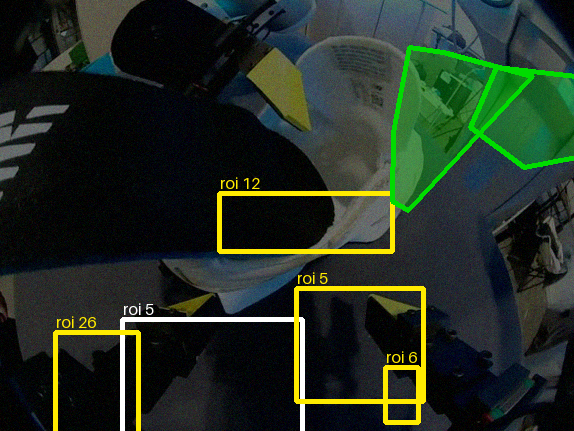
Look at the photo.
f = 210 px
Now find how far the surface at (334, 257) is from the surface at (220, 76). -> About 18.2 centimetres.
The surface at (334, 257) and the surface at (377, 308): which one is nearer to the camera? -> The surface at (377, 308) is nearer.
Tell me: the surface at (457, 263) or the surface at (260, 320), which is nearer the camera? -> Closer: the surface at (260, 320)
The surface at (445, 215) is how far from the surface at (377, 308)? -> Just about 21.3 centimetres.
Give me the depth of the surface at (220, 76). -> 11.8 centimetres, roughly.
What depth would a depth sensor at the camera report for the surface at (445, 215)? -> 22.0 centimetres from the camera.
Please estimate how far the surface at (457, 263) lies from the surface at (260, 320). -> It comes to 24.0 centimetres.
